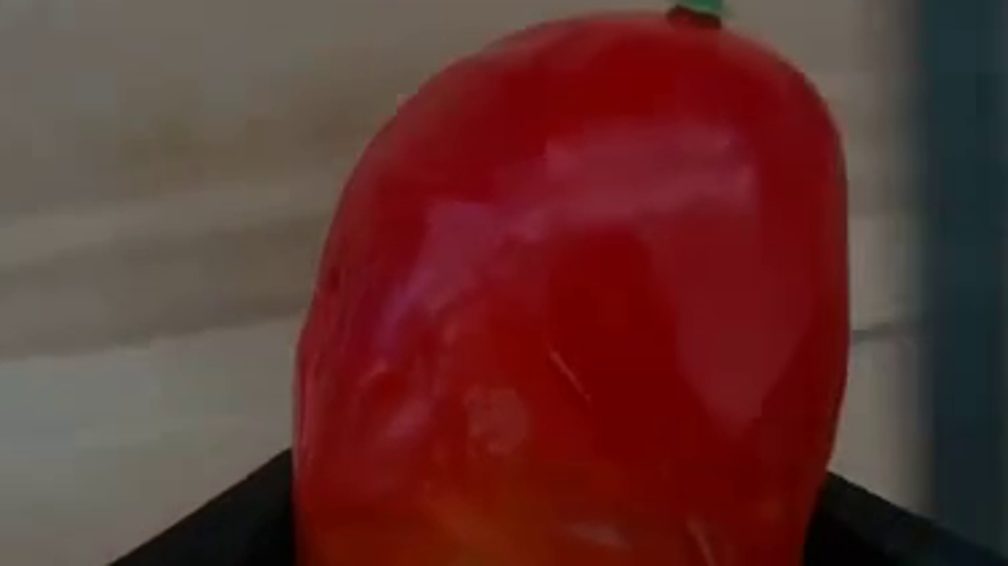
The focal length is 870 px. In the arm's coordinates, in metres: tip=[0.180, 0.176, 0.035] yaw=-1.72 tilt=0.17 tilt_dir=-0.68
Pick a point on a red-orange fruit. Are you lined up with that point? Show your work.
Red-orange fruit: at (572, 395)
Where the gripper would land: (547, 501)
Offset right in the picture ≈ -0.003 m
Offset up in the picture ≈ 0.022 m
Picture right, in the arm's axes = (cos(yaw), sin(yaw)) = (cos(-1.72), sin(-1.72)) = (-0.149, -0.989)
Picture up, in the arm's axes = (-sin(yaw), cos(yaw)) = (0.989, -0.149)
Move = offset right × picture right + offset up × picture up = -0.003 × (-0.149, -0.989) + 0.022 × (0.989, -0.149) = (0.022, 0.000) m
Goal = tip + move = (0.180, 0.176) + (0.022, 0.000) = (0.202, 0.176) m
Distance to move = √(0.022² + 0.000²) = 0.022 m
Lined up (within 0.02 m)? 0.022 ≥ 0.02, so no
